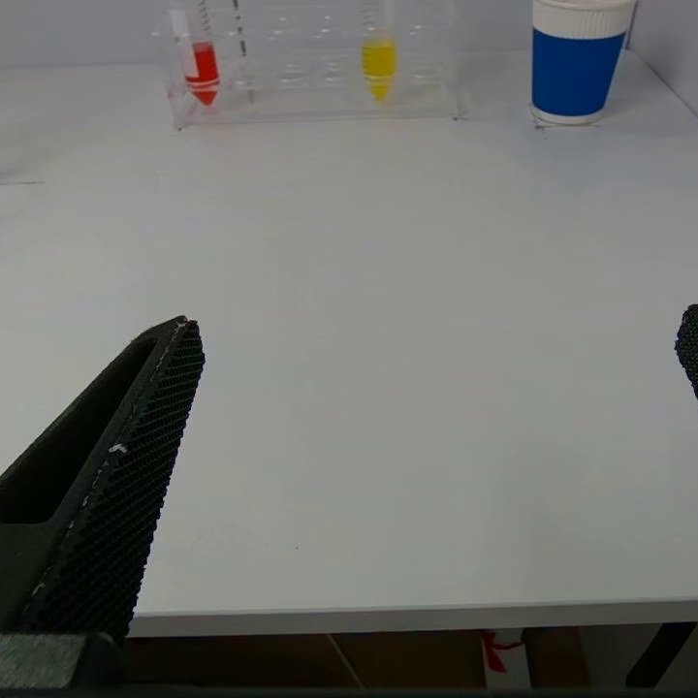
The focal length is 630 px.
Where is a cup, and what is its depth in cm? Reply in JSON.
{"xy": [583, 79], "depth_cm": 47.0}
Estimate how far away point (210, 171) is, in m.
0.46
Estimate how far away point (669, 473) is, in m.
0.25
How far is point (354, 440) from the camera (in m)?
0.27
